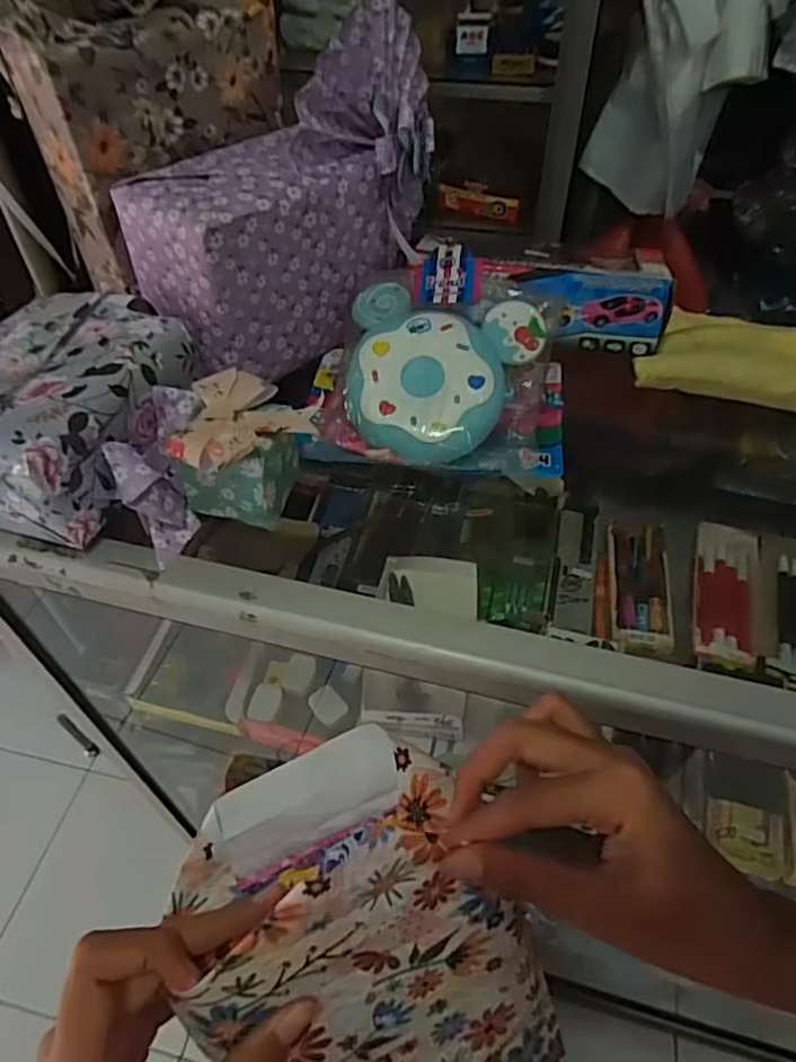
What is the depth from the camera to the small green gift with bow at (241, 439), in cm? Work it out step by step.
Edge pixels: (255, 375), (197, 515)
Real span parallel to the image plane ≈ 9.3 cm
Span in pixels = √((255 − 197)² + (515 − 375)²) = 152 px
Focal length ≈ 660 px
Distance from the camera = focal length × real span / span in pixels = 660 × 9.3 / 152 = 40.4 cm
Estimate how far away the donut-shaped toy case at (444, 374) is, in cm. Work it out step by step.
Edge pixels: (350, 354), (542, 354)
Real span parallel to the image plane ≈ 13.3 cm
Span in pixels = 542 − 350 = 192 px
Distance from the camera = focal length × real span / span in pixels = 660 × 13.3 / 192 = 45.7 cm
